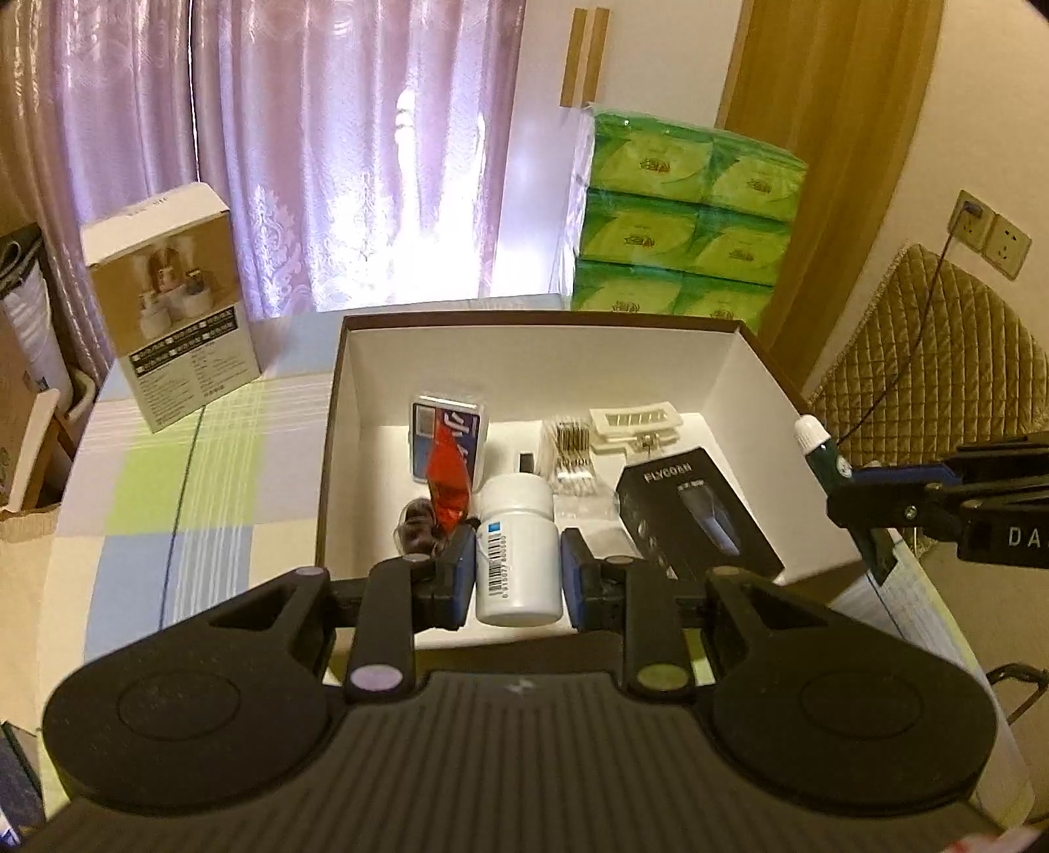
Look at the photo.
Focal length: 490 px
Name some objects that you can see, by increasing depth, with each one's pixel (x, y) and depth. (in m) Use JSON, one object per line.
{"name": "brown cardboard box", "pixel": [163, 268], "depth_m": 0.302}
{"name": "red foil packet", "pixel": [448, 478], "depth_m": 0.310}
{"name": "black Flycorn box", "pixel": [680, 511], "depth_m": 0.340}
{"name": "open white box", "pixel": [526, 369], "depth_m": 0.404}
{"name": "green tissue pack", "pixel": [643, 155], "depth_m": 0.441}
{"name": "green tissue pack", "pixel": [702, 240], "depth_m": 0.507}
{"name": "green tissue pack", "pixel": [598, 286], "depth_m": 0.539}
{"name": "purple curtain", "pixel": [356, 149], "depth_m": 1.100}

